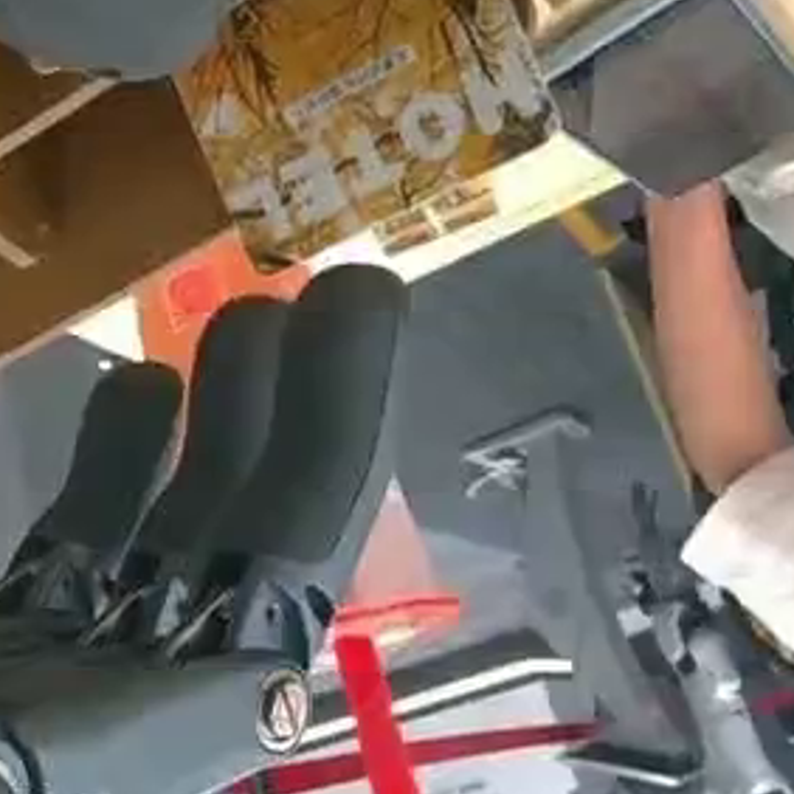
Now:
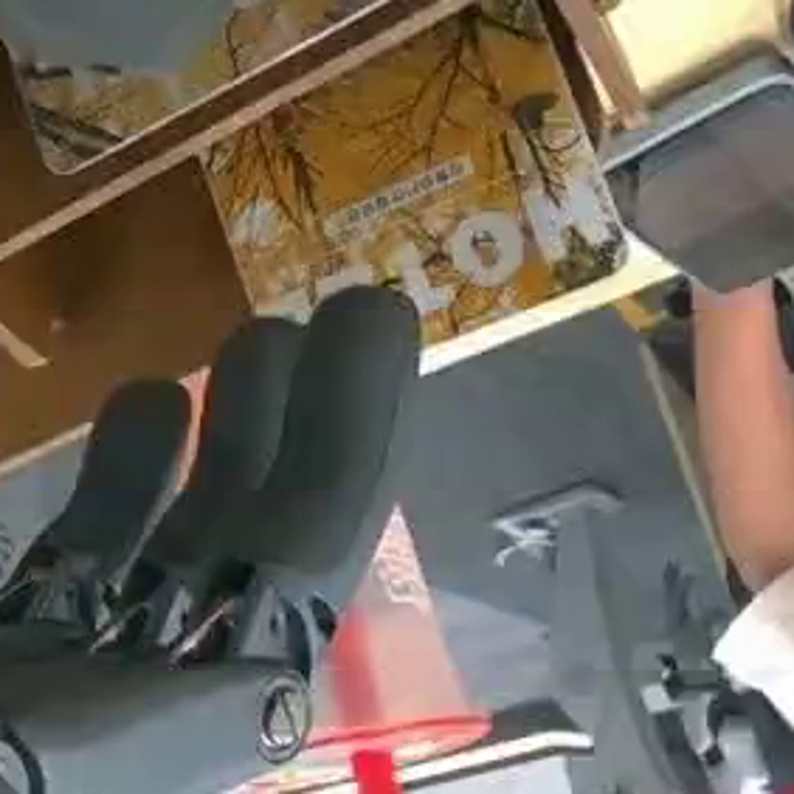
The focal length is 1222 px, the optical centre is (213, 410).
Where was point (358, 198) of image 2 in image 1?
[314, 88]
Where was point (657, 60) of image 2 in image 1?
out of view
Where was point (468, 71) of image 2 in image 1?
out of view
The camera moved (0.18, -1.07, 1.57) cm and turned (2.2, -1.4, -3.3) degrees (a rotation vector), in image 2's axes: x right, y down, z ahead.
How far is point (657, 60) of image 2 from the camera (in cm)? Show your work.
Match in image 1: out of view, so can't triangulate
Depth by eye ≈ 38.9 cm
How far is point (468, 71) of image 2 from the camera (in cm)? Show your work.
Match in image 1: out of view, so can't triangulate
Depth by eye ≈ 17.7 cm
